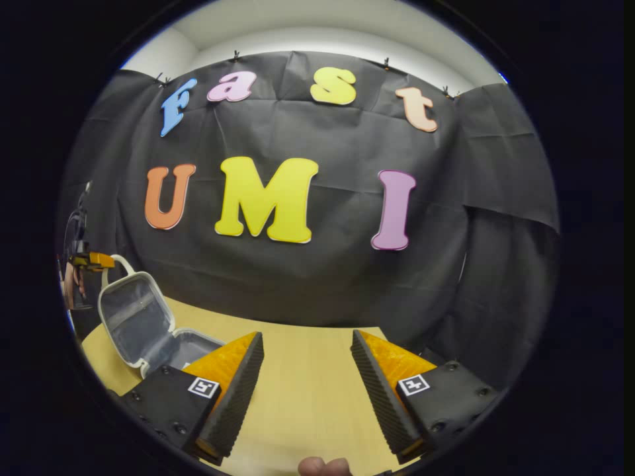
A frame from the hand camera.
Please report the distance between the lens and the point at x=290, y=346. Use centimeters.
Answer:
I'd estimate 68.7 cm.
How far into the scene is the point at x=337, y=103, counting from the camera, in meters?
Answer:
I'd say 0.741 m.
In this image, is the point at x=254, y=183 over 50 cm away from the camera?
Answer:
yes
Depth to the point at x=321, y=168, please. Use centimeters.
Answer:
It's roughly 77.2 cm from the lens.
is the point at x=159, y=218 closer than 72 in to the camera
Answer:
yes
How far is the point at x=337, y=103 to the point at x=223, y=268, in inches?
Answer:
It comes to 35.8 in.
